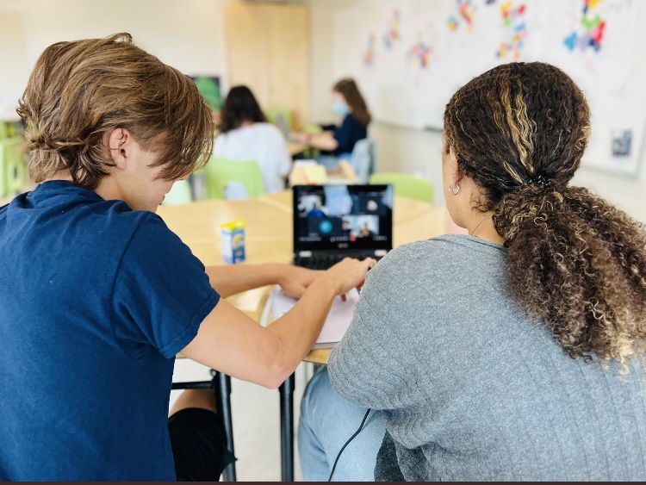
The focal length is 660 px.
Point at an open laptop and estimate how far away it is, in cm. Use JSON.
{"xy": [341, 223], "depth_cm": 191.7}
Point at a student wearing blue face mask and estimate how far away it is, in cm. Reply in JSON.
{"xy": [348, 126], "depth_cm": 447.7}
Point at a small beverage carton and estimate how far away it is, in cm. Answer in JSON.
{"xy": [233, 241], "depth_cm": 189.1}
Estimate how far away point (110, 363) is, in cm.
113.6
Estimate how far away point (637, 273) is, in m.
1.150
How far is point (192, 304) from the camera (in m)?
1.143
